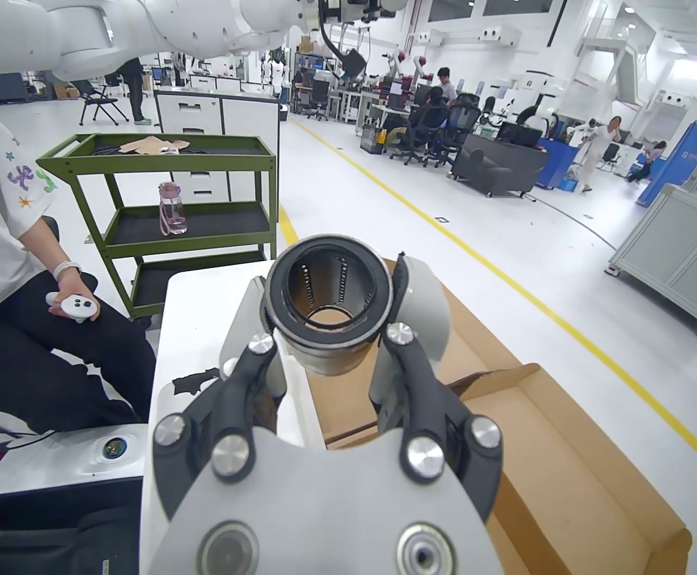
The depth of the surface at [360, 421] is 0.4m.
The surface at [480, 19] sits 4.9m from the camera.
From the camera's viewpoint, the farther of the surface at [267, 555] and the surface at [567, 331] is the surface at [567, 331].
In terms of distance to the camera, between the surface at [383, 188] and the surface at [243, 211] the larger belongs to the surface at [383, 188].
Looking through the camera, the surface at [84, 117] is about 3.5m away.
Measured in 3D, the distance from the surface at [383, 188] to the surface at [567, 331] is 2.2m.
